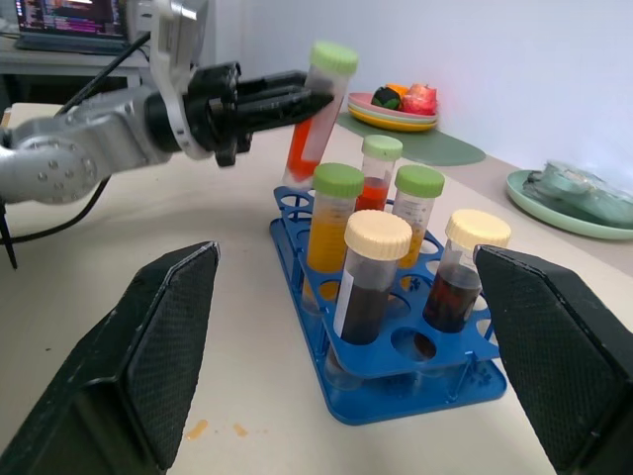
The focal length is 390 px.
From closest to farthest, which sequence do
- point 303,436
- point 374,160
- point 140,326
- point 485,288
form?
point 140,326 → point 485,288 → point 303,436 → point 374,160

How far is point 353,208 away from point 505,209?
1.186 feet

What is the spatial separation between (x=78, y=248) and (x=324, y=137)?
0.226 metres

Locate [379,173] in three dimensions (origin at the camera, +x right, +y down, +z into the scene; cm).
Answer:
(5.5, -5.3, 33.1)

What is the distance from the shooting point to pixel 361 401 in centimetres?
23.3

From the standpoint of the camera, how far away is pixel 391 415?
22.9cm

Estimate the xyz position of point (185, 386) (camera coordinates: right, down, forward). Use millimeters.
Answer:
(-25, 29, 77)

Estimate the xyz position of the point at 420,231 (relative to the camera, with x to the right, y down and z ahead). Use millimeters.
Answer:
(79, -5, 290)

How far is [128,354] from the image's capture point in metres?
0.058

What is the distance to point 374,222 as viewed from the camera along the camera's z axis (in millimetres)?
202

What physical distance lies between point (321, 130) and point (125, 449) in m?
0.277

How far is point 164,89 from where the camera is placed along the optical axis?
268mm

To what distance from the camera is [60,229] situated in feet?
1.135

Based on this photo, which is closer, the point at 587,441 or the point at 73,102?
the point at 587,441

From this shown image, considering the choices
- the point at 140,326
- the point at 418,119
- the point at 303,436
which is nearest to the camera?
the point at 140,326

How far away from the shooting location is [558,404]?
0.069m

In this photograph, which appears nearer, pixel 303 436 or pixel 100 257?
pixel 303 436

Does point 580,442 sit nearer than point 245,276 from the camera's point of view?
Yes

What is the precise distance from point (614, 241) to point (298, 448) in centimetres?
49.1

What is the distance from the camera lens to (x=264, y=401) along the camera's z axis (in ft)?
0.762

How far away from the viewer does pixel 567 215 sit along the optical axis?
0.507 metres

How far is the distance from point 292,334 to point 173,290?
0.219 meters

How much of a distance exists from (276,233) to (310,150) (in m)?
0.099
